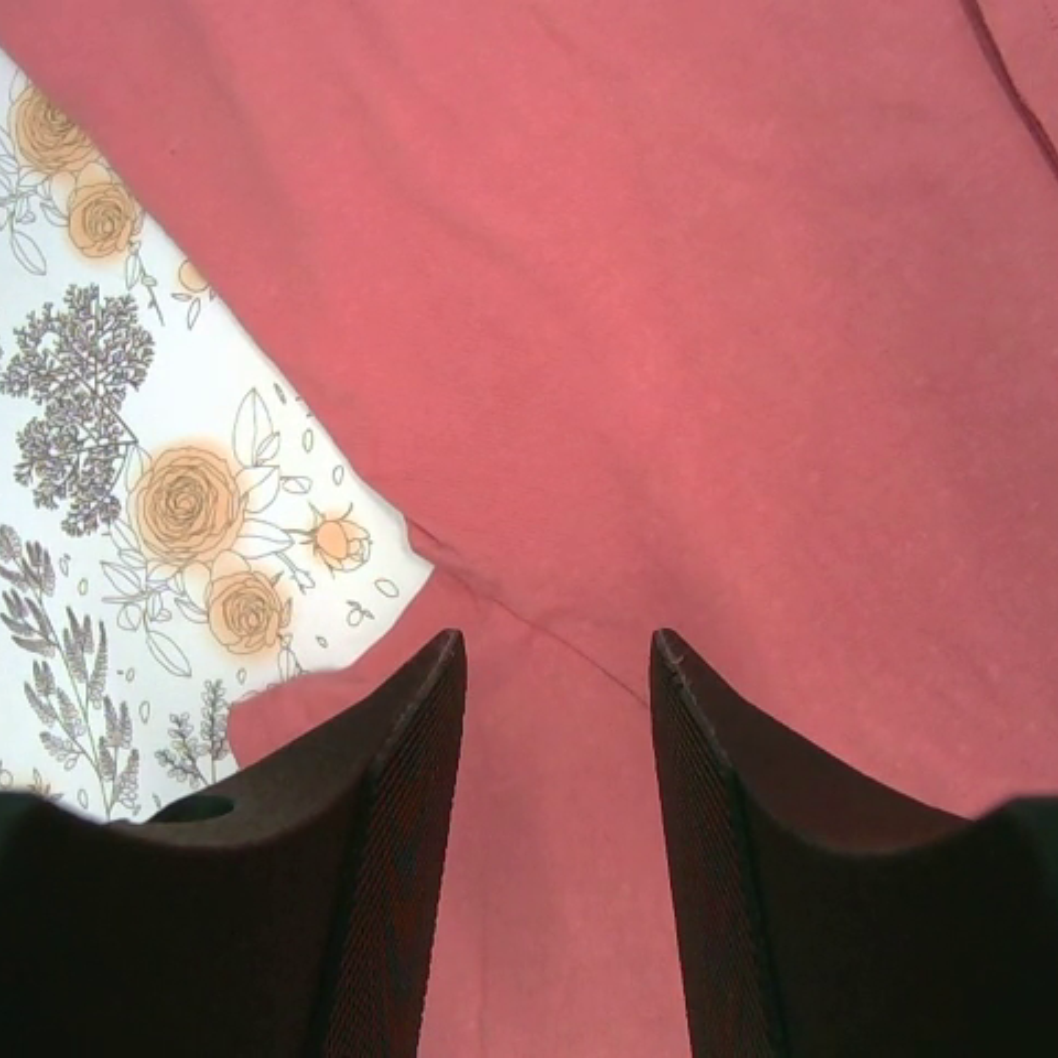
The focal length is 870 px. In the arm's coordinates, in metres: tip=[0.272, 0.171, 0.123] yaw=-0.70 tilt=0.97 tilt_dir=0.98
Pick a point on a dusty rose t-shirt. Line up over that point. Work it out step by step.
Dusty rose t-shirt: pixel (810, 336)
Spot straight below the gripper: (618, 636)
Offset right in the image ≈ 0.056 m
Offset up in the image ≈ 0.087 m
Image right, in the arm's axes = (cos(yaw), sin(yaw)) = (cos(-0.70), sin(-0.70)) = (0.765, -0.644)
Image up, in the arm's axes = (-sin(yaw), cos(yaw)) = (0.644, 0.765)
Move = offset right · image right + offset up · image up = 0.056 · (0.765, -0.644) + 0.087 · (0.644, 0.765) = (0.099, 0.030) m
Target = tip + move = (0.272, 0.171) + (0.099, 0.030) = (0.371, 0.201) m
Length of the move = √(0.099² + 0.030²) = 0.103 m
Already lined up (within 0.02 m)? 0.103 ≥ 0.02, so no
